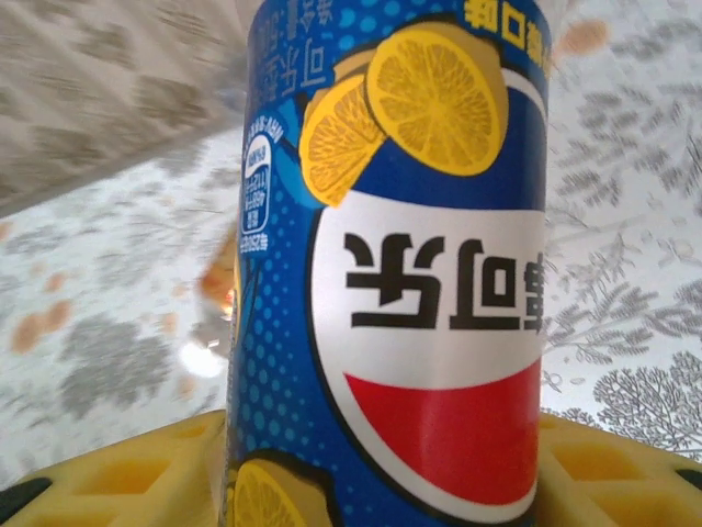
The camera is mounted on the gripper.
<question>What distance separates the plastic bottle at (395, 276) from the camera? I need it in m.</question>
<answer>0.056 m.</answer>
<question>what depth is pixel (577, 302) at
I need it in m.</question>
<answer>Roughly 0.240 m.</answer>
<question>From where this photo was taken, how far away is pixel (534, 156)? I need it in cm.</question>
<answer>6.4 cm.</answer>
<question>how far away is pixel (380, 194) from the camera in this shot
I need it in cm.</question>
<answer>It's 5.7 cm away.</answer>
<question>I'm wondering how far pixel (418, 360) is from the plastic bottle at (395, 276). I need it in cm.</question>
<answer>It comes to 1.1 cm.</answer>
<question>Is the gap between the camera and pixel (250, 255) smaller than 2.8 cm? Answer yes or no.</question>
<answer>No.</answer>
